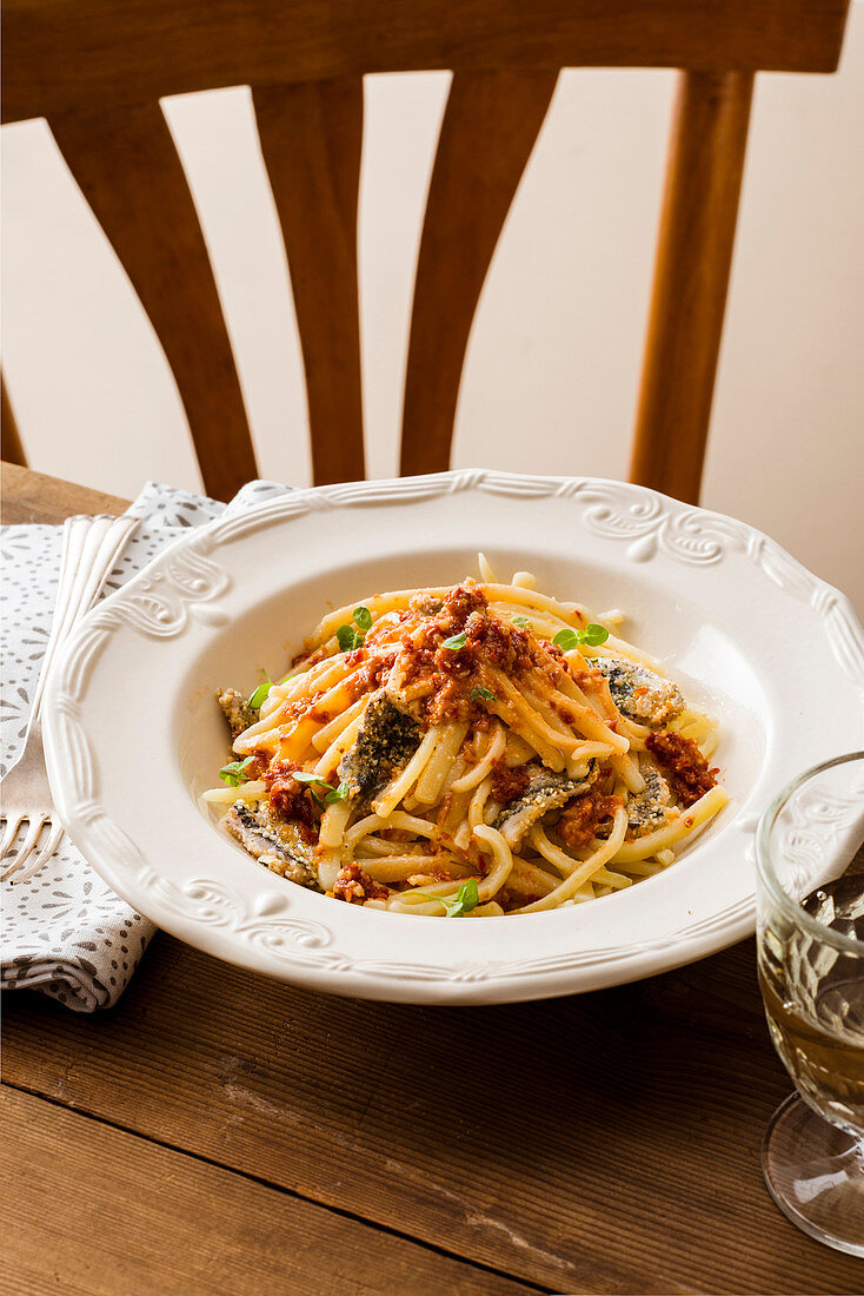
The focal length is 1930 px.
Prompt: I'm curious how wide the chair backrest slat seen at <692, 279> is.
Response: 3.3 centimeters

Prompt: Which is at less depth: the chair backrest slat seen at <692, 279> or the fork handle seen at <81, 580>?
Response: the fork handle

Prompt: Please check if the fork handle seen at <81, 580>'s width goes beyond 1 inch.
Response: no

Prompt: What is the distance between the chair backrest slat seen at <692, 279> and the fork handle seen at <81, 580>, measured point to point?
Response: 35.8 centimeters

